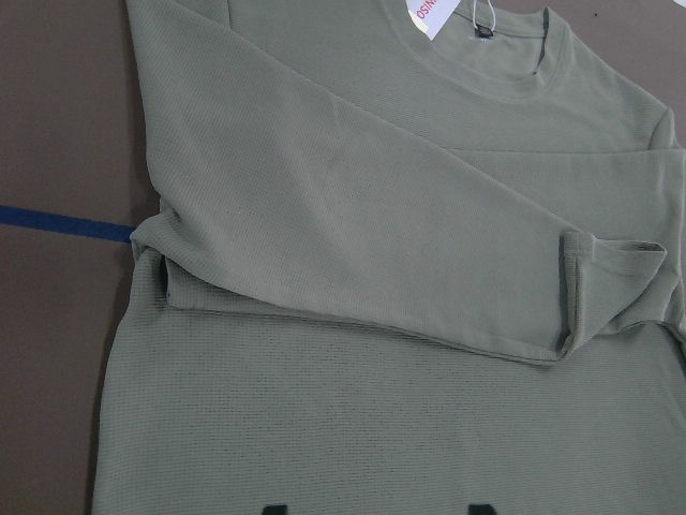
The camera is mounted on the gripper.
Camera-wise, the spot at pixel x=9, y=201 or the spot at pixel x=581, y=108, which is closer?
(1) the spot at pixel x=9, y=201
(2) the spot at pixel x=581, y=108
1
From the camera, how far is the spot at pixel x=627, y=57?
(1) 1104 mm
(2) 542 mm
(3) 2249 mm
2
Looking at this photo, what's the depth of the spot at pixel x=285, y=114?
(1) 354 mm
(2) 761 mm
1
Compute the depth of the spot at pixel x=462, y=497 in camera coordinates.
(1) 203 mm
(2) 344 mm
2
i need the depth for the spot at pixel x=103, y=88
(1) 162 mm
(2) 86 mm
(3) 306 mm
3
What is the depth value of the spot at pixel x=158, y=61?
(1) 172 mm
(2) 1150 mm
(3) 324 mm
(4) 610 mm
3
